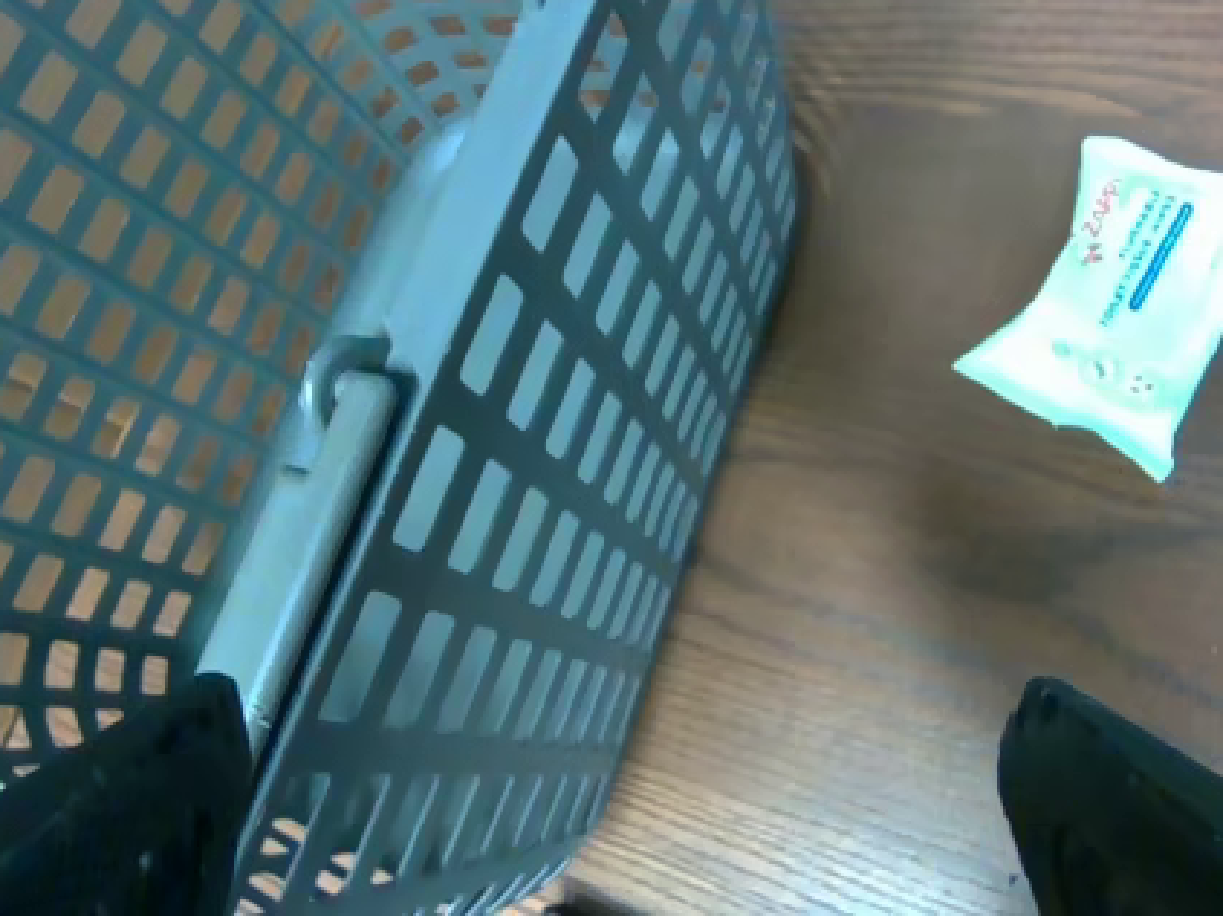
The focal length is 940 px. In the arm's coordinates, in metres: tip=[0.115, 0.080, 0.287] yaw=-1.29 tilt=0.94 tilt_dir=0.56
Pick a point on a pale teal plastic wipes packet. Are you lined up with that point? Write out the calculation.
Pale teal plastic wipes packet: pixel (1094, 362)
Where the gripper would land, going straight down: (898, 805)
Gap right in the image ≈ 0.095 m
Gap up in the image ≈ 0.158 m
Image right, in the arm's axes = (cos(yaw), sin(yaw)) = (cos(-1.29), sin(-1.29)) = (0.277, -0.961)
Image up, in the arm's axes = (-sin(yaw), cos(yaw)) = (0.961, 0.277)
Move = gap right · image right + gap up · image up = 0.095 · (0.277, -0.961) + 0.158 · (0.961, 0.277) = (0.178, -0.048) m
Target = tip + move = (0.115, 0.080) + (0.178, -0.048) = (0.293, 0.032) m
Distance to move = √(0.178² + (-0.048)²) = 0.184 m
Lined up (within 0.02 m)? 0.184 ≥ 0.02, so no
